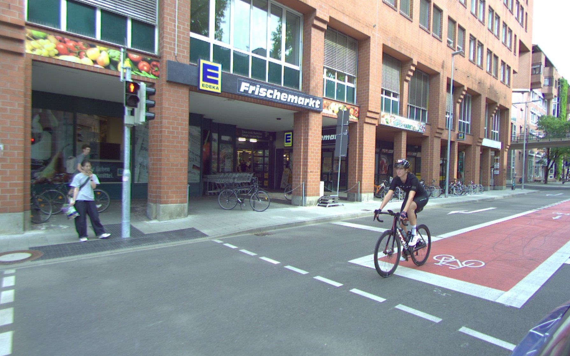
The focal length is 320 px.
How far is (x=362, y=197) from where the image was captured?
1480cm

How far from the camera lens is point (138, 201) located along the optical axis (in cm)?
1152

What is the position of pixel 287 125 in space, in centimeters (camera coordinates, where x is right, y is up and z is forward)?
(12, 278, 1727)

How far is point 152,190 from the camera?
8863 mm

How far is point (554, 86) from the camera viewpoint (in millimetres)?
56063

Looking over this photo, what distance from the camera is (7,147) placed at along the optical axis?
658 centimetres

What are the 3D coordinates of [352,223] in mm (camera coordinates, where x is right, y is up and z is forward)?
(1986, -1297, 9269)

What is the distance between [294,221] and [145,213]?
14.6 ft

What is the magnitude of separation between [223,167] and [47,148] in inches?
309

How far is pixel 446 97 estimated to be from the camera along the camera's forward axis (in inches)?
779

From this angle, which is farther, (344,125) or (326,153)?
(326,153)

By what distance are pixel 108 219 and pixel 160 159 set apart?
2.06m

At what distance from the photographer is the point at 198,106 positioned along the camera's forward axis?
12333 millimetres

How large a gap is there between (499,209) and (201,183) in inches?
521

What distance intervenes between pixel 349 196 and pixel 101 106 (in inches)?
431

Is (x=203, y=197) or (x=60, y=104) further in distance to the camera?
(x=203, y=197)

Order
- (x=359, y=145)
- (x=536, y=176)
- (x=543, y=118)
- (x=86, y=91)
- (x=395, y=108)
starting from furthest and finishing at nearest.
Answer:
(x=536, y=176) → (x=543, y=118) → (x=395, y=108) → (x=359, y=145) → (x=86, y=91)

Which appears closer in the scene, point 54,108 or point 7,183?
point 7,183

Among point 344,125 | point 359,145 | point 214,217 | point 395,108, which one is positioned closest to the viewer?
point 214,217

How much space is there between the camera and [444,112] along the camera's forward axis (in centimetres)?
1968

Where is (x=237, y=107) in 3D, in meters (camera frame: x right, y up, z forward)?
(-1.86, 2.64, 12.23)

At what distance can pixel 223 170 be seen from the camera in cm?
1675

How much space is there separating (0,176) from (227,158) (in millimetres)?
10820
